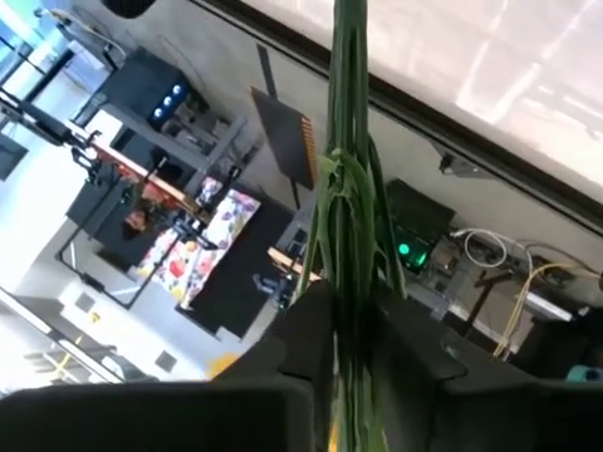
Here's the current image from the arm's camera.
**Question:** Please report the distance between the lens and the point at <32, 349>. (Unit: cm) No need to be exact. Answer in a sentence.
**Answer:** The camera is separated from the point at <32, 349> by 367 centimetres.

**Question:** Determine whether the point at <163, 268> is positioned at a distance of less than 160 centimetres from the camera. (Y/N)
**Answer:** N

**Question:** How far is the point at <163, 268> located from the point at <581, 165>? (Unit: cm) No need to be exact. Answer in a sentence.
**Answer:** A string stretched from the point at <163, 268> to the point at <581, 165> would measure 389 centimetres.

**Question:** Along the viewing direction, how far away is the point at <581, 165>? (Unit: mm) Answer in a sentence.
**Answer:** The z-distance from the camera to the point at <581, 165> is 301 millimetres.

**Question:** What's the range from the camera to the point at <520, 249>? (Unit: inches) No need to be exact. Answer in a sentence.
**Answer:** The z-distance from the camera to the point at <520, 249> is 91 inches.

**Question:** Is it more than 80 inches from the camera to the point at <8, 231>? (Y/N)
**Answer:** Y

